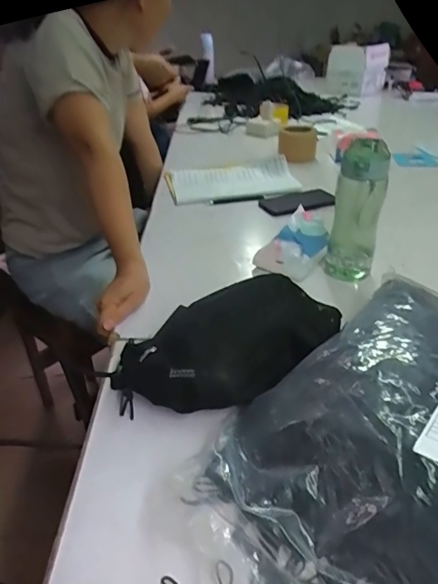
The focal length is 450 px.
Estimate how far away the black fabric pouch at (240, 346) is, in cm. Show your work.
Edges: (120, 405), (341, 314)
Physical size: about 26.9 cm
Apparent size = sqrt((341 - 120)^2 + (405 - 314)^2) = 239 px
Depth = focal length * physical size / apparent size = 450 * 26.9 / 239 = 50.6 cm
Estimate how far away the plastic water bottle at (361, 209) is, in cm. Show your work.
Edges: (370, 137), (346, 280)
Physical size: about 21.8 cm
Apparent size = sqrt((370 - 346)^2 + (280 - 137)^2) = 145 px
Depth = focal length * physical size / apparent size = 450 * 21.8 / 145 = 67.7 cm
